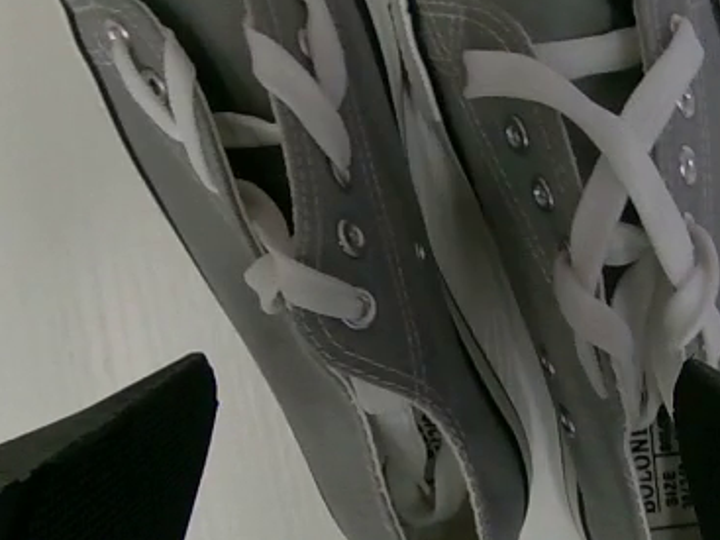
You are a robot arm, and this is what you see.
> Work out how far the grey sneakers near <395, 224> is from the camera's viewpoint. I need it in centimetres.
18.7 cm
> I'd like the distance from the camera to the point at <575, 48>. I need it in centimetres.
17.8 cm
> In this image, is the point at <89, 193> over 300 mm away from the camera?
no
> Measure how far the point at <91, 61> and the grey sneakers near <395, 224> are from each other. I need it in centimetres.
10.1 cm
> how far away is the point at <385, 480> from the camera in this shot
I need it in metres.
0.205 m
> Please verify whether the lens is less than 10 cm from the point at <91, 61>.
no
